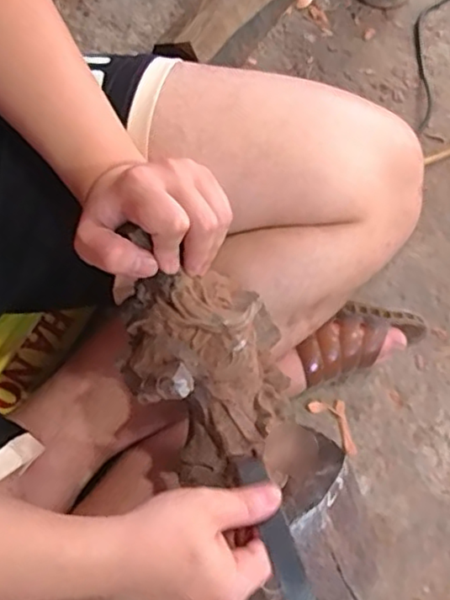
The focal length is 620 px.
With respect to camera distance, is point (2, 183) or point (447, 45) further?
point (447, 45)

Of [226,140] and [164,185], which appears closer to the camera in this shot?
[164,185]

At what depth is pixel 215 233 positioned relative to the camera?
395 millimetres

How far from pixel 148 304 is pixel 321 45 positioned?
22.60 inches

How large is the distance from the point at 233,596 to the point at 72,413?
20.3cm

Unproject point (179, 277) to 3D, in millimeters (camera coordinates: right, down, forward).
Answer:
(-30, -15, 408)

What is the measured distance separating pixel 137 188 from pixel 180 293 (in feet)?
0.260

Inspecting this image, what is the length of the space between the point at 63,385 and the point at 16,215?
14.6 centimetres

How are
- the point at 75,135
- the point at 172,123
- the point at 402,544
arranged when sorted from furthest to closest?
the point at 402,544
the point at 172,123
the point at 75,135

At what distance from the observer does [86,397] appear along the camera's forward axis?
515 mm

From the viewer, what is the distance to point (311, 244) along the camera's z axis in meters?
0.486

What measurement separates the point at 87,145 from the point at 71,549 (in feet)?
0.846

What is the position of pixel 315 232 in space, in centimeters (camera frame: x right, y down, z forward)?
(7.2, -5.3, 48.5)

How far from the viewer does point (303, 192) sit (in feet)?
1.548

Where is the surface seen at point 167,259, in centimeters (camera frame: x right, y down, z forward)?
(-3.6, -2.6, 39.4)

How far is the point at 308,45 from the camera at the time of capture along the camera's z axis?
83.6 cm

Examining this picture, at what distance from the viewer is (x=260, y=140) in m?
0.470

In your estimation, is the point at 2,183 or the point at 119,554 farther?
the point at 2,183

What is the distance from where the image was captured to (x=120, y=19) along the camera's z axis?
2.719 feet

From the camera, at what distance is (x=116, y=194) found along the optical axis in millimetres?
386

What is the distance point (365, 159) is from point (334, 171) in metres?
0.032

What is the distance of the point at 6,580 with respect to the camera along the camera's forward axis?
362 millimetres

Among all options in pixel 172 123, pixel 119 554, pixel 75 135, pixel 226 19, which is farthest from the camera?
pixel 226 19
